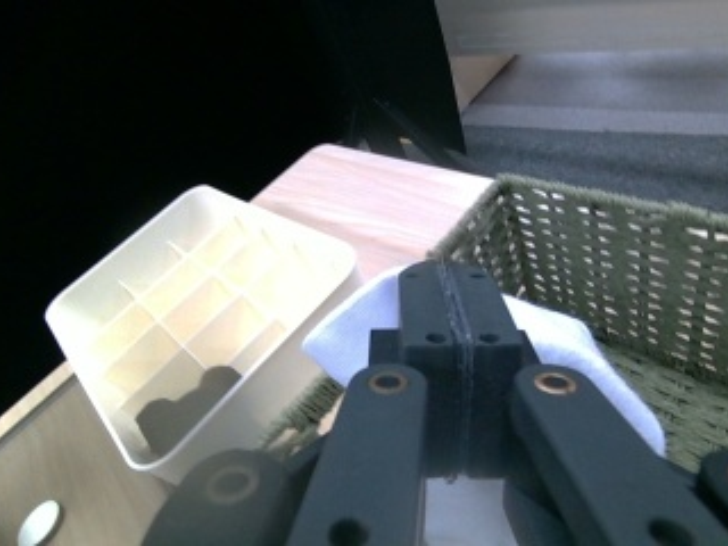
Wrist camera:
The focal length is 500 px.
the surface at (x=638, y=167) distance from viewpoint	129.9 cm
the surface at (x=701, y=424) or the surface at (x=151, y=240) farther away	the surface at (x=151, y=240)
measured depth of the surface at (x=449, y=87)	132.7 cm
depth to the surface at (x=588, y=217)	25.0 cm
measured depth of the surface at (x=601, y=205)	23.9 cm
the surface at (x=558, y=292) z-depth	31.3 cm
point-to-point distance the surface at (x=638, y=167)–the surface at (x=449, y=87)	56.1 cm
